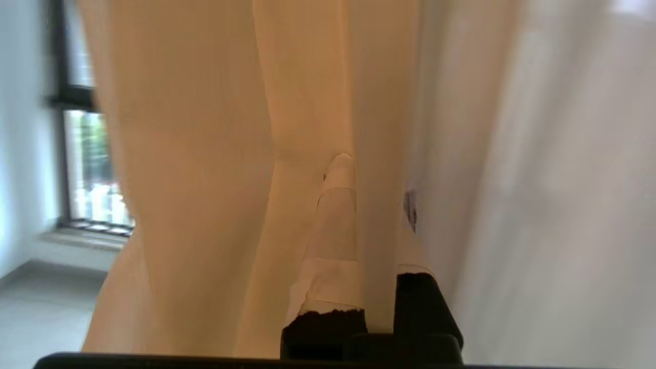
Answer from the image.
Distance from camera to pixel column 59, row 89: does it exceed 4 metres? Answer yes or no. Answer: no
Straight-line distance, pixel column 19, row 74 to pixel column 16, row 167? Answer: ~0.49 metres
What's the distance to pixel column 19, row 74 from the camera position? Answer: ~1.67 metres
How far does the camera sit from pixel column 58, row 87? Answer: ~1.79 metres
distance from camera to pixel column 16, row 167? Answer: ~1.78 metres
